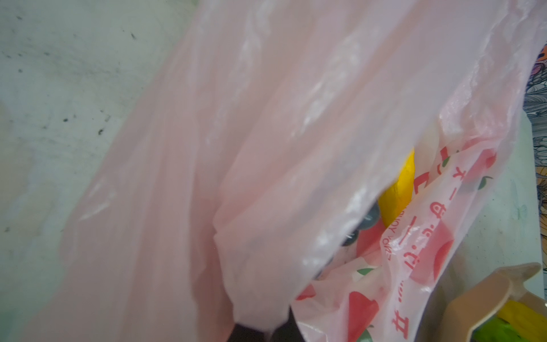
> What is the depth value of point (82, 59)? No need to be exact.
Estimated at 10cm.
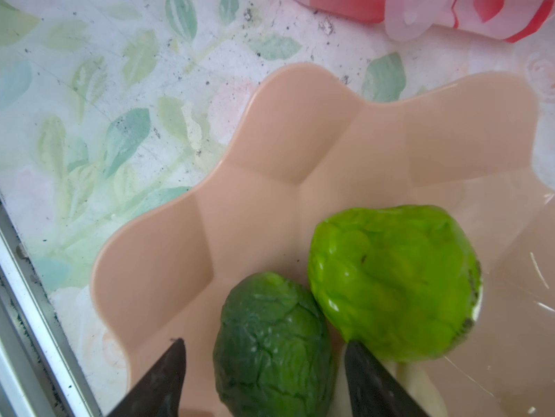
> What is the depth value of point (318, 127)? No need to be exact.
Estimated at 11cm.
